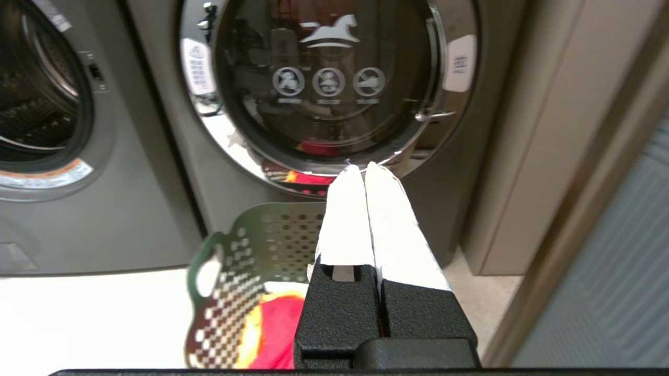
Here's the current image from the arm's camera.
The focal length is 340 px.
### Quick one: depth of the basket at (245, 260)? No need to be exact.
~73 centimeters

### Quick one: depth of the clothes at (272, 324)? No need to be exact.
~71 centimeters

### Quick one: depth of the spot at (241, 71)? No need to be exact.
~61 centimeters

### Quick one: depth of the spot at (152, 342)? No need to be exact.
~80 centimeters

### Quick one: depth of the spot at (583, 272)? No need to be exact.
~35 centimeters

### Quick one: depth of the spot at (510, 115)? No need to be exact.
~71 centimeters

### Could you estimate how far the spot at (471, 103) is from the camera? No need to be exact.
~65 centimeters

